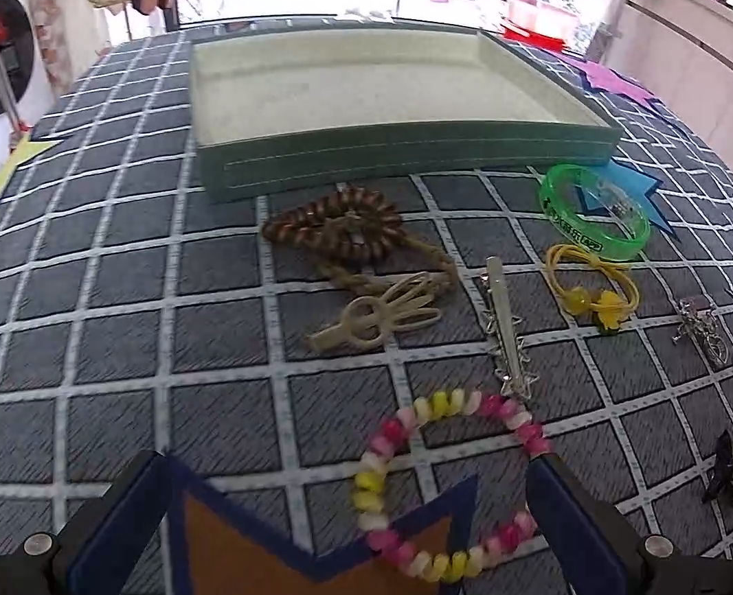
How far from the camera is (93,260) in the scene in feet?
0.59

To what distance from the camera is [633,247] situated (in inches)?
8.54

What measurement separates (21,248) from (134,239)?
80mm

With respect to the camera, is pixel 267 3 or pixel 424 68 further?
pixel 267 3

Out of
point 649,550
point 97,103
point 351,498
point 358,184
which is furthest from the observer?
point 97,103

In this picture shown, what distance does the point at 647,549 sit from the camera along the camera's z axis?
5.8 cm

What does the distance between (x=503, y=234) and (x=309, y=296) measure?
0.363ft

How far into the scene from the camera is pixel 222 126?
0.864ft

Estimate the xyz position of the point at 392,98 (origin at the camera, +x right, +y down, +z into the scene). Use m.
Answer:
(0.022, -0.158, 0.309)

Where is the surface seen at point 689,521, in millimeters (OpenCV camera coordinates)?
(144, 93, 125)

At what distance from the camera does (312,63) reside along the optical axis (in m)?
0.34

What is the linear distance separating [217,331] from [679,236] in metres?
0.32

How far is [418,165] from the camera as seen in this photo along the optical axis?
23.6 centimetres

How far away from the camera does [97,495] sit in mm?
115

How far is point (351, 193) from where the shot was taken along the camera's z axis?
197 millimetres

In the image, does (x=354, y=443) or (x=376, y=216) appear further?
(x=376, y=216)

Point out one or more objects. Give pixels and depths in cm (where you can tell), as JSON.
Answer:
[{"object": "yellow hair tie", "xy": [593, 286]}, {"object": "brown coiled hair tie", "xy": [336, 221]}, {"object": "silver barrette", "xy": [504, 324], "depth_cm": 17.3}, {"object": "shallow green tray", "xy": [411, 166], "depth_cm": 23.5}, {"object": "green bangle", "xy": [597, 217]}, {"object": "cream clip", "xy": [377, 320], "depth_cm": 17.0}]

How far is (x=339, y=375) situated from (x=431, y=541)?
0.229 feet
